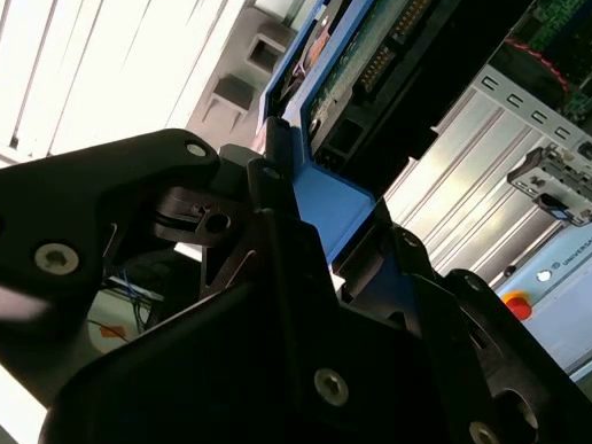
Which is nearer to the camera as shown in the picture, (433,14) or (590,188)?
(433,14)

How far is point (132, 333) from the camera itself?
5.287 feet

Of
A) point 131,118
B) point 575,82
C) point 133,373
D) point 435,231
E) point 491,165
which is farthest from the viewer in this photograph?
point 435,231

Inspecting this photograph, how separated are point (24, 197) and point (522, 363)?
0.354 feet

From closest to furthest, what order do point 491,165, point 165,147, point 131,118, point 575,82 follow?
point 165,147 → point 575,82 → point 131,118 → point 491,165

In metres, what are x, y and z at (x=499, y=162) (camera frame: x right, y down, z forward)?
(0.229, -0.067, 0.511)

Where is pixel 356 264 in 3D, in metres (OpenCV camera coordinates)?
(0.018, 0.013, 0.140)

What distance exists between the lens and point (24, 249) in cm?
6.8

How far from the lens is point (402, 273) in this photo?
0.371ft

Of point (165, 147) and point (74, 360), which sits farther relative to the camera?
point (165, 147)

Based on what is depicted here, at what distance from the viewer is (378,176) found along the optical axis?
136 millimetres

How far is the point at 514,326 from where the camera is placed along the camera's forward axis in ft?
0.38

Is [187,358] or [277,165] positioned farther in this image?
[277,165]

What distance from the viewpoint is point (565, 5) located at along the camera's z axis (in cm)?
40.2

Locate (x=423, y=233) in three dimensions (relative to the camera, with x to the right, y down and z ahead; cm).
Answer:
(15.6, 1.4, 56.2)

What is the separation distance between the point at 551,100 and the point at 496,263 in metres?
0.32

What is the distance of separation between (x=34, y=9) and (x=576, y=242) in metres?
0.62

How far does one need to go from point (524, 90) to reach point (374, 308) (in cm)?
23.8

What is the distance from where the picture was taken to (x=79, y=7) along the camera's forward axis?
416 millimetres

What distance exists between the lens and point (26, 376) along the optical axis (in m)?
0.06

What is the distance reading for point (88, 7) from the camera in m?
0.42

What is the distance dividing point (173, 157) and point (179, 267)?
4.898ft

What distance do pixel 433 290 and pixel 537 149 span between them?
31.8cm
